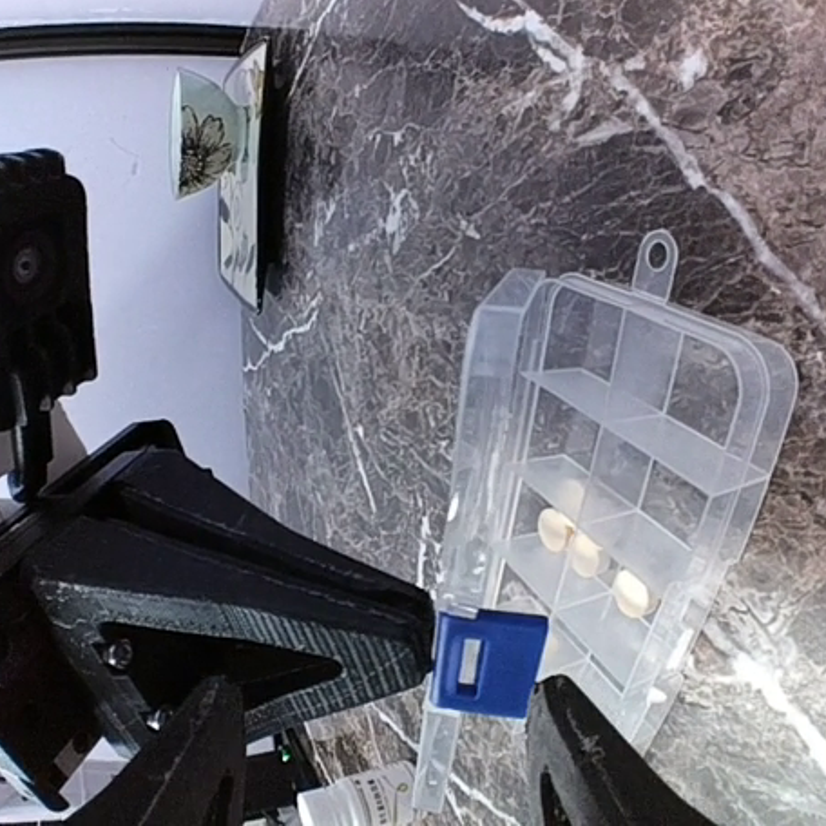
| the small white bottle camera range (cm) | 25.7 |
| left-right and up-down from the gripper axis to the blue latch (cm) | 1.9 right, then 0.1 up |
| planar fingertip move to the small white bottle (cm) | 0.5 left, then 20.0 down |
